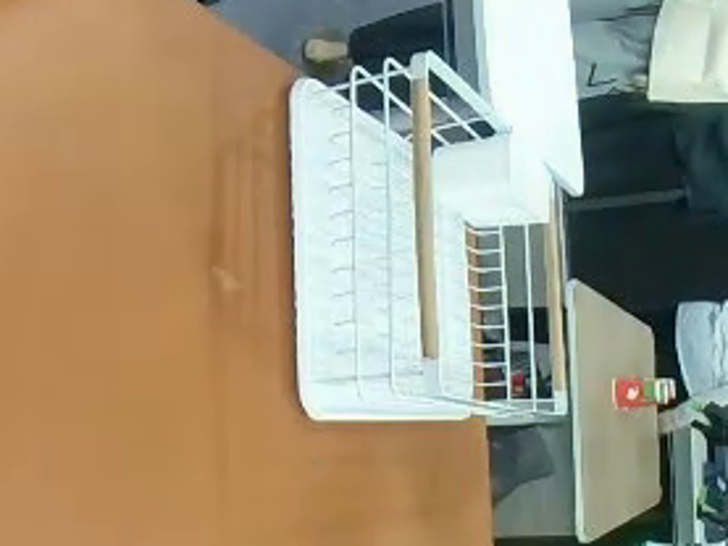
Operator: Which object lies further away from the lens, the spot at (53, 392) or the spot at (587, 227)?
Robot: the spot at (587, 227)
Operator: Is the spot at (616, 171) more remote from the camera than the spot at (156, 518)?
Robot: yes
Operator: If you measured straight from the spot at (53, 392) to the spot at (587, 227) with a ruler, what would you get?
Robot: approx. 3.55m
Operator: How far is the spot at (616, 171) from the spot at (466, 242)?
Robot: approx. 2.61m
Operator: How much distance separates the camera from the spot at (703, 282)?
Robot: approx. 3.68m
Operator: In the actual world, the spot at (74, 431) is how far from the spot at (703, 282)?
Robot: approx. 3.49m
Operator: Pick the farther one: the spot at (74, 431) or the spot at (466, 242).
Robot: the spot at (466, 242)
